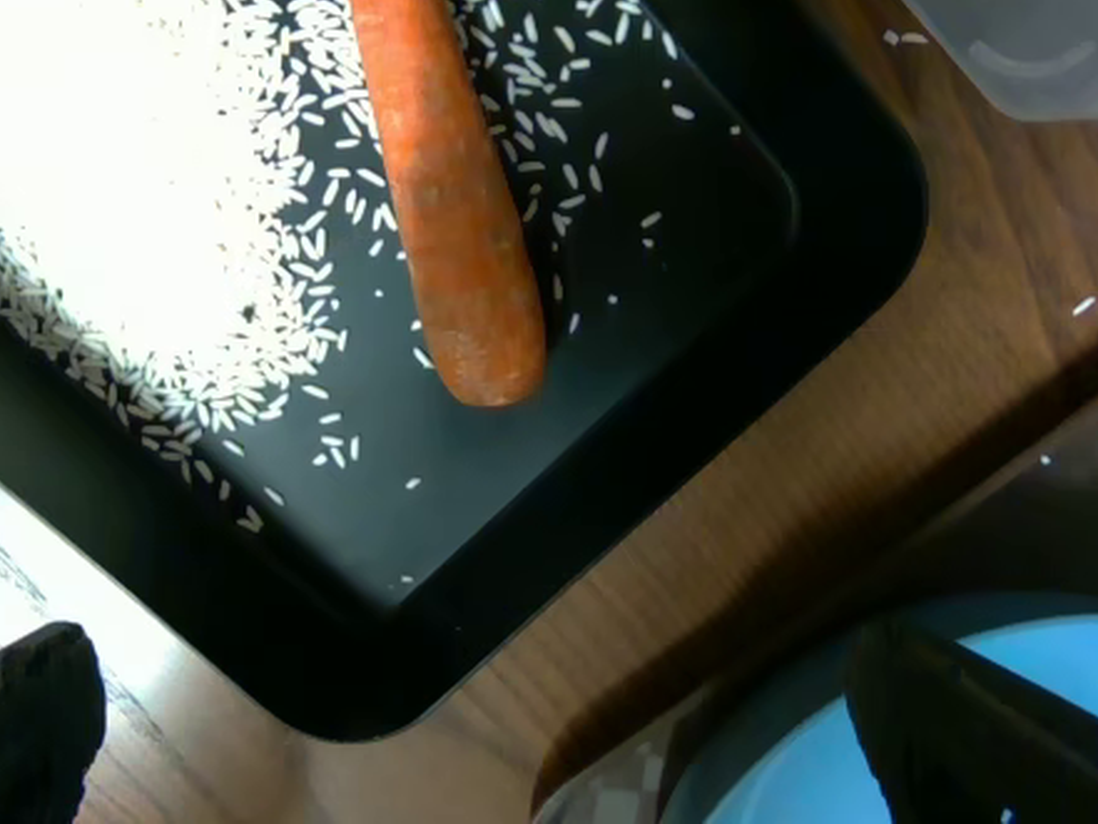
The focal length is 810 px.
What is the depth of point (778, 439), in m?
0.220
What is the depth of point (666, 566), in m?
0.227
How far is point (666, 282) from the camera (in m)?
0.207
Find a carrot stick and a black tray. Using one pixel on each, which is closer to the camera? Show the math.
Carrot stick: pixel (476, 297), depth ~ 18.1 cm
Black tray: pixel (349, 641), depth ~ 21.9 cm
Compare the depths: 18.1 < 21.9
Answer: carrot stick
